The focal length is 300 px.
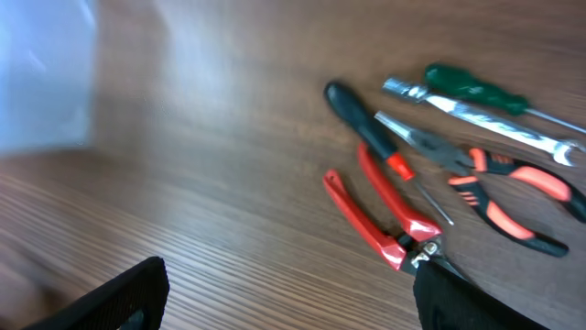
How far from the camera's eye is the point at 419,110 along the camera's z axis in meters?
0.232

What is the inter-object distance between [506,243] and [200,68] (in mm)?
294

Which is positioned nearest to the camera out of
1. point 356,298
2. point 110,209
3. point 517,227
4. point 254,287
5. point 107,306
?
point 107,306

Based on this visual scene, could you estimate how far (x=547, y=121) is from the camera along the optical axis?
8.37 inches

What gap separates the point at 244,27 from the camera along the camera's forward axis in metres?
0.259

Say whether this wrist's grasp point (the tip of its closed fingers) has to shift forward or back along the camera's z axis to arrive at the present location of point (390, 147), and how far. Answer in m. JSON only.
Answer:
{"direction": "forward", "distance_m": 0.135}

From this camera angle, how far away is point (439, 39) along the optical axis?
22.4 cm

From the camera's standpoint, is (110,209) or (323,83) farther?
(110,209)

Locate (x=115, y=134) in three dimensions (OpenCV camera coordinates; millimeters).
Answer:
(-180, -30, 304)

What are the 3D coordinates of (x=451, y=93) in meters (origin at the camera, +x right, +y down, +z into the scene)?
(0.119, -0.052, 0.218)

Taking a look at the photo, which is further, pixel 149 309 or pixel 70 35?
pixel 70 35

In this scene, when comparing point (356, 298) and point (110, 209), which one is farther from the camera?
point (110, 209)

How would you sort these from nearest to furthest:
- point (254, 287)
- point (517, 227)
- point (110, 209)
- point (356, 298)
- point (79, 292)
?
point (517, 227) < point (356, 298) < point (254, 287) < point (110, 209) < point (79, 292)

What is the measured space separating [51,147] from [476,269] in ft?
1.428

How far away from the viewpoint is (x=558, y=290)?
0.727ft

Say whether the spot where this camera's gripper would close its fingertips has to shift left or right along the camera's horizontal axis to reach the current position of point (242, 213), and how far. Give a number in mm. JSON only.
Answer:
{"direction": "left", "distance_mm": 45}

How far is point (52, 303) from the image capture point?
0.353 meters

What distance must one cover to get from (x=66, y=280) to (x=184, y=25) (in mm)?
319

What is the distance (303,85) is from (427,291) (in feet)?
0.650

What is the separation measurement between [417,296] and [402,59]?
192mm

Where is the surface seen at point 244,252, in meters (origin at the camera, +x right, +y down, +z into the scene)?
(-0.043, 0.084, 0.282)

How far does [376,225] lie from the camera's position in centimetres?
24.9

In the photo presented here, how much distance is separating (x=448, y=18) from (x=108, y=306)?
26.3 centimetres

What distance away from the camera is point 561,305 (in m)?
0.222

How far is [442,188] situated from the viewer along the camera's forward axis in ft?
0.767

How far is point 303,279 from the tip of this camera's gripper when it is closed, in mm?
190

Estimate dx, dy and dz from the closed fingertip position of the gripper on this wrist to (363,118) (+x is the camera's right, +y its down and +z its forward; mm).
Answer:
(57, -70, 135)
